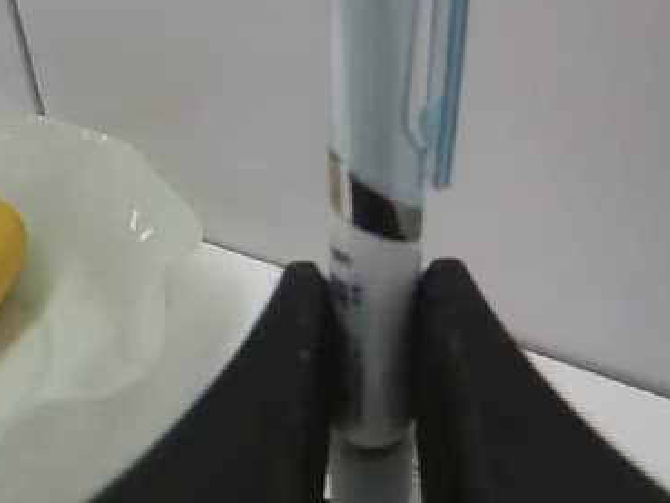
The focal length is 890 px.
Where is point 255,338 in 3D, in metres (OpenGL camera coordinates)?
(-0.009, -0.009, -0.100)

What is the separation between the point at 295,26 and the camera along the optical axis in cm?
33.4

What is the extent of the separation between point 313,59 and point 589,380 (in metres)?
0.172

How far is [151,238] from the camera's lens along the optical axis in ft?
1.289

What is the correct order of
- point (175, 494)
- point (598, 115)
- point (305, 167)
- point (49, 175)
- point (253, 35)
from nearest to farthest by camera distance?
point (175, 494) < point (598, 115) < point (253, 35) < point (305, 167) < point (49, 175)

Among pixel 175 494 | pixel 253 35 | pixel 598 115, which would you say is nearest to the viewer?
pixel 175 494

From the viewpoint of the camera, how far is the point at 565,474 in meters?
0.074

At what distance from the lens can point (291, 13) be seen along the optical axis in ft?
1.086

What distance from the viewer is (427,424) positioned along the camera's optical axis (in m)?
0.108

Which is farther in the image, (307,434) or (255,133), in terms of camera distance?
(255,133)

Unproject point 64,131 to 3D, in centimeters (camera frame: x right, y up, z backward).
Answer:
(-12.7, 5.7, -42.5)

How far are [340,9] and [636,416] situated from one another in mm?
298

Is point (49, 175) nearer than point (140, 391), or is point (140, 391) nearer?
point (140, 391)

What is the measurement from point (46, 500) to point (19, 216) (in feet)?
0.471

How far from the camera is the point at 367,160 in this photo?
3.90 inches

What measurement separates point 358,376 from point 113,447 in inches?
9.17

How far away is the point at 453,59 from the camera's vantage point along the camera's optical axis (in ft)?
1.013

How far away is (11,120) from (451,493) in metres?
0.386

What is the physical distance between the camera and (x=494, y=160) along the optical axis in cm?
33.1

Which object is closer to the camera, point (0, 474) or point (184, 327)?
point (0, 474)

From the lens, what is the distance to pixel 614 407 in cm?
35.5

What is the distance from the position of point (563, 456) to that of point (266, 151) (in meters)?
0.318

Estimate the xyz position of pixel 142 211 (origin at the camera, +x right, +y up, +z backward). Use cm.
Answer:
(-8.5, 1.8, -40.0)
